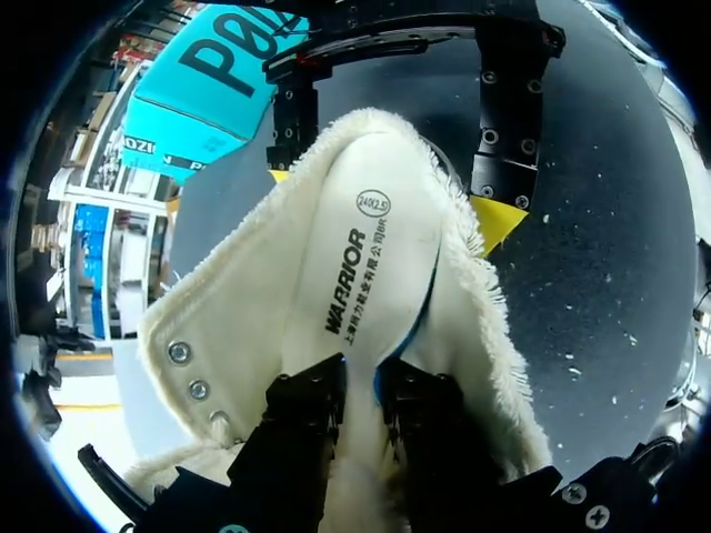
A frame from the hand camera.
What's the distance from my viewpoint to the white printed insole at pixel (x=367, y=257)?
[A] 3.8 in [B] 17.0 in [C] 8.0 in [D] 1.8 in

A

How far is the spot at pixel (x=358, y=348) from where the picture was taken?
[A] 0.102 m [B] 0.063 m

A

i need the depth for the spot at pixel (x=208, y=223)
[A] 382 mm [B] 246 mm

B

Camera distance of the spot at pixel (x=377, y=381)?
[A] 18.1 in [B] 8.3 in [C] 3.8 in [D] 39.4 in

C

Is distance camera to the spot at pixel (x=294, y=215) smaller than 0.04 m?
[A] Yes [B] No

B

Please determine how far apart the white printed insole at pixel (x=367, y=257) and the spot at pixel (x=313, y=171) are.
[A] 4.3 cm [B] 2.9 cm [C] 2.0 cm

A

